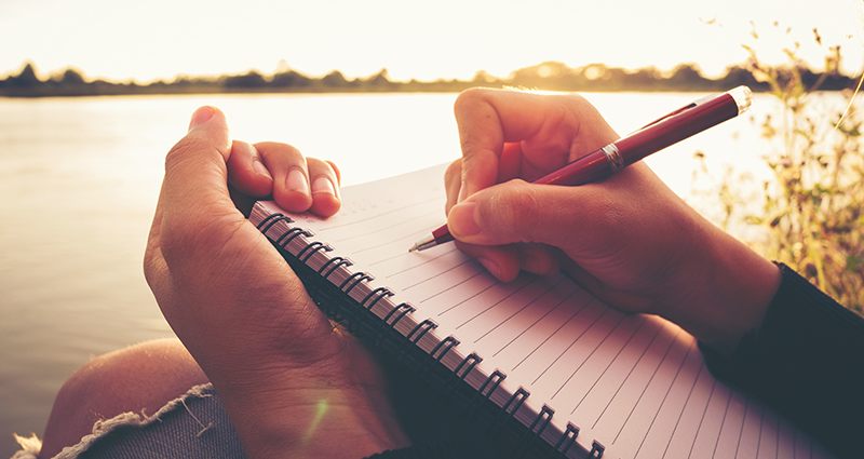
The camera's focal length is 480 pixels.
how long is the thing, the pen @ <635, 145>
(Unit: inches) Roughly 5.3 in.
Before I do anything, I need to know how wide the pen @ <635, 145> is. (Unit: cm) Roughly 0.9 cm.
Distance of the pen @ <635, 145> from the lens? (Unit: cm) Roughly 17.5 cm.
